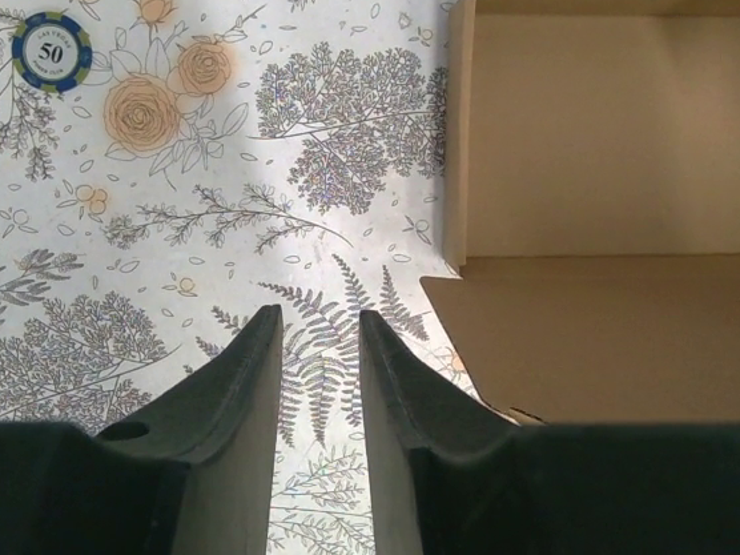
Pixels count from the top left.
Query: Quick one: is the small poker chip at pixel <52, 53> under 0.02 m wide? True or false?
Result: False.
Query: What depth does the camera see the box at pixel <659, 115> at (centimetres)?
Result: 31.0
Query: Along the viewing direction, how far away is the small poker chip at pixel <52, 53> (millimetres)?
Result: 289
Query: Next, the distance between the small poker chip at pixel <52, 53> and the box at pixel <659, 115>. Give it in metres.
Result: 0.323
